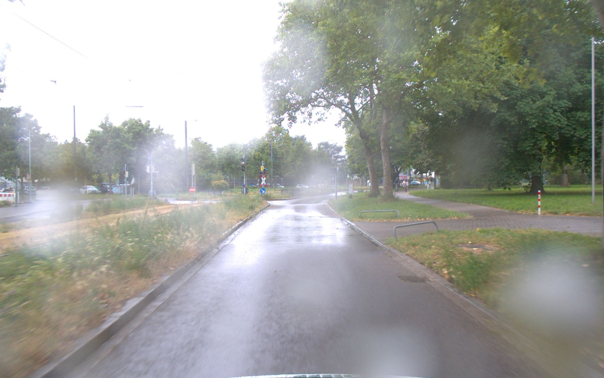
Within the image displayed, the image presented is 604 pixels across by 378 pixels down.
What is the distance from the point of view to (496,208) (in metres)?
23.7

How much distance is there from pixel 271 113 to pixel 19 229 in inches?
839

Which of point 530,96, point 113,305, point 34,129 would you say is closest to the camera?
point 113,305

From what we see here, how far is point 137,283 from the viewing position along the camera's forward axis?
22.6 ft

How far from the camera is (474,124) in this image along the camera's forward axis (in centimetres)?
3750

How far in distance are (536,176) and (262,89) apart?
20.9 m

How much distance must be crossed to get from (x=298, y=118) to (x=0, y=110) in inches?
848

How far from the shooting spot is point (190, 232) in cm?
1074

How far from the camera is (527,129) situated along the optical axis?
107 feet

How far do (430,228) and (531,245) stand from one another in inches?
238

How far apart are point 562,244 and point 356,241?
5.17 metres

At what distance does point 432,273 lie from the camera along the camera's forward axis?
9.00 meters

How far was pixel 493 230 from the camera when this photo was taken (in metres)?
14.3

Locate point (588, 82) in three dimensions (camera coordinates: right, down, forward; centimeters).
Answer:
(1961, -685, 3534)

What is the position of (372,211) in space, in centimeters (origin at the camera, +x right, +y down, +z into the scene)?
(301, 114, 2333)

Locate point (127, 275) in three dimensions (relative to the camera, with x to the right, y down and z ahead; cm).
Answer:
(-255, 121, 723)

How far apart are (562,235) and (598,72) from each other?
86.4 ft

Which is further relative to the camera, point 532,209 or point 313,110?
point 313,110

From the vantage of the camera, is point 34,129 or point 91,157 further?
point 91,157

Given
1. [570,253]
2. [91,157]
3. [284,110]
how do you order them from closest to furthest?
1. [570,253]
2. [284,110]
3. [91,157]

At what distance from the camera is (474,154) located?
1431 inches

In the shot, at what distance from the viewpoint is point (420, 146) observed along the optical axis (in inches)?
2698

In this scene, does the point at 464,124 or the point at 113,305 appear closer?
the point at 113,305
